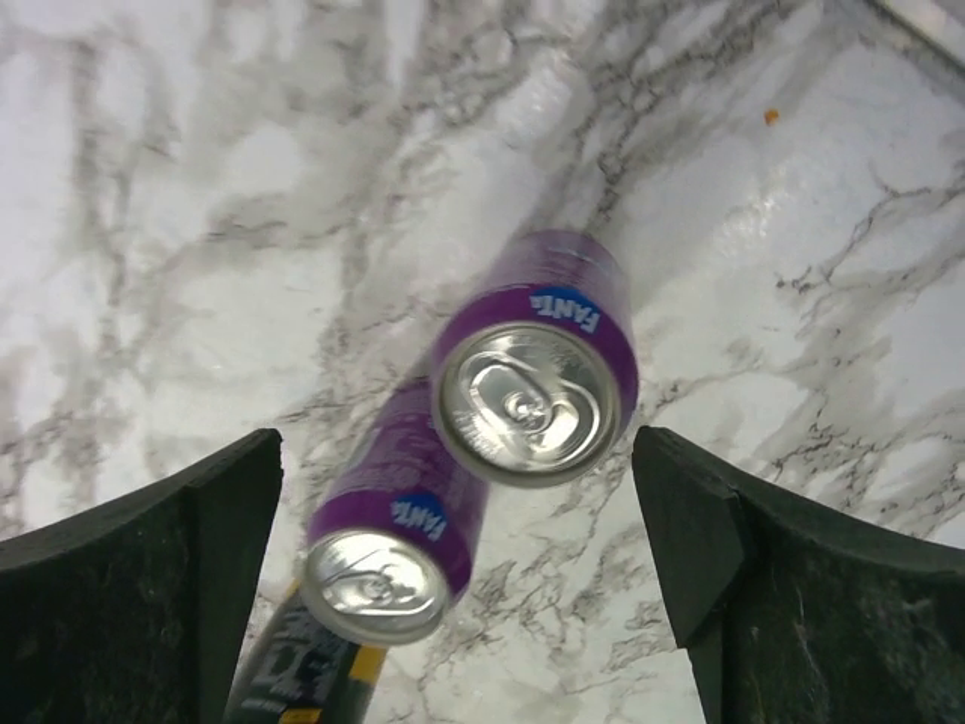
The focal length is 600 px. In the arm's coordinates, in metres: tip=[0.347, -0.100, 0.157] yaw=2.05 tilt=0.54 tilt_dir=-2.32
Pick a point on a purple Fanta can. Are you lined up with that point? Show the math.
Purple Fanta can: pixel (534, 361)
Where the gripper would land: (478, 395)
Offset right in the image ≈ 0.016 m
Offset up in the image ≈ 0.012 m
Image right, in the arm's axes = (cos(yaw), sin(yaw)) = (cos(2.05), sin(2.05)) = (-0.461, 0.887)
Image up, in the arm's axes = (-sin(yaw), cos(yaw)) = (-0.887, -0.461)
Move = offset right × image right + offset up × image up = 0.016 × (-0.461, 0.887) + 0.012 × (-0.887, -0.461) = (-0.018, 0.009) m
Target = tip + move = (0.347, -0.100) + (-0.018, 0.009) = (0.329, -0.091) m
Distance to move = √((-0.018)² + 0.009²) = 0.02012 m
Lined up (within 0.02 m)? 0.02012 ≥ 0.02, so no
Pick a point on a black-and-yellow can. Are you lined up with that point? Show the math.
Black-and-yellow can: pixel (303, 674)
Where the gripper would land: (478, 395)
Offset right in the image ≈ -0.070 m
Offset up in the image ≈ -0.129 m
Image right, in the arm's axes = (cos(yaw), sin(yaw)) = (cos(2.05), sin(2.05)) = (-0.461, 0.887)
Image up, in the arm's axes = (-sin(yaw), cos(yaw)) = (-0.887, -0.461)
Move = offset right × image right + offset up × image up = -0.070 × (-0.461, 0.887) + (-0.129) × (-0.887, -0.461) = (0.147, -0.003) m
Target = tip + move = (0.347, -0.100) + (0.147, -0.003) = (0.494, -0.103) m
Distance to move = √(0.147² + (-0.003)²) = 0.147 m
Lined up (within 0.02 m)? 0.147 ≥ 0.02, so no
